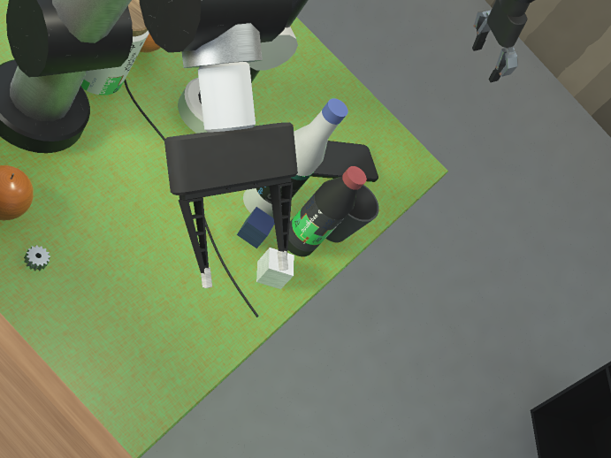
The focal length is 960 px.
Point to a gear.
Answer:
[36,258]

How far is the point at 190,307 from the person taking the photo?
4.140 feet

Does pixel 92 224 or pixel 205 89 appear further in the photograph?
pixel 92 224

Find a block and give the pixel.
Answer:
(256, 227)

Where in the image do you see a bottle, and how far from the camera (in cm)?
(324, 211), 132.2 cm

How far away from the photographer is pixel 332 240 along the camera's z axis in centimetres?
144.5

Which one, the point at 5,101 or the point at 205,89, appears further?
the point at 5,101

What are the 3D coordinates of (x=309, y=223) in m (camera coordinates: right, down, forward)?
(0.005, -0.008, 1.349)

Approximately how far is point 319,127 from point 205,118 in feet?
1.035

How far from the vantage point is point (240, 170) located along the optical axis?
99.0cm

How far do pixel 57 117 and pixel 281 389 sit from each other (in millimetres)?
1285

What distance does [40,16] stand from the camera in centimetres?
111.7

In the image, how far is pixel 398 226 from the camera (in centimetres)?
292.5

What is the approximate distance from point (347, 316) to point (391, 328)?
140mm

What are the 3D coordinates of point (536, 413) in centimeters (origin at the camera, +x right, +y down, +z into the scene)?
(66.5, 53.1, 276.6)

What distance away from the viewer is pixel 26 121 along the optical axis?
4.107ft

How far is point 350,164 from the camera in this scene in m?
1.551

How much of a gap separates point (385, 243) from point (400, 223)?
4.46 inches

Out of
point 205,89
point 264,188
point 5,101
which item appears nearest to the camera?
point 205,89

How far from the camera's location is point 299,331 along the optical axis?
2.525 metres
